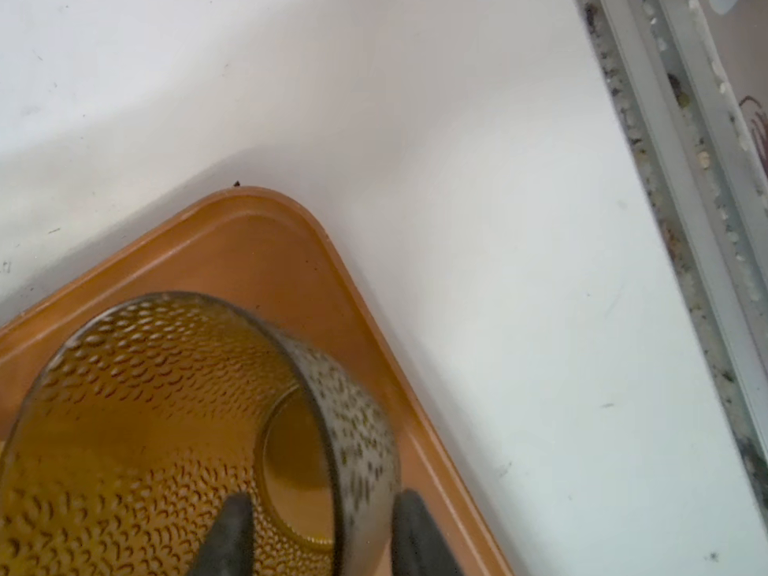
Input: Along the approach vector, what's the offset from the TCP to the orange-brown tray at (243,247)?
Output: 11.3 cm
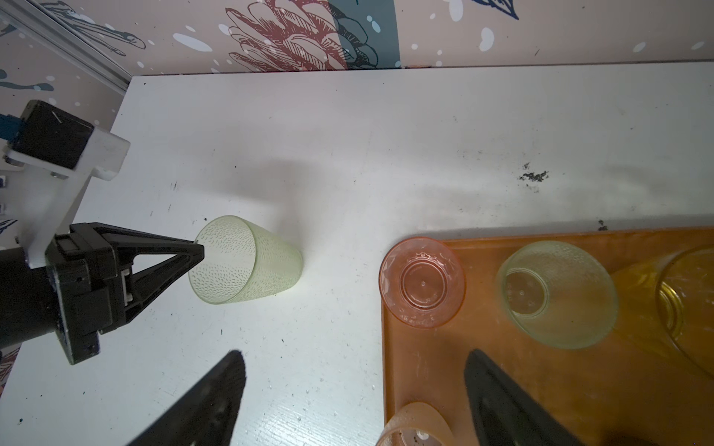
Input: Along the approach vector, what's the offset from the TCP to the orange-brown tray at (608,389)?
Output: 7.3 cm
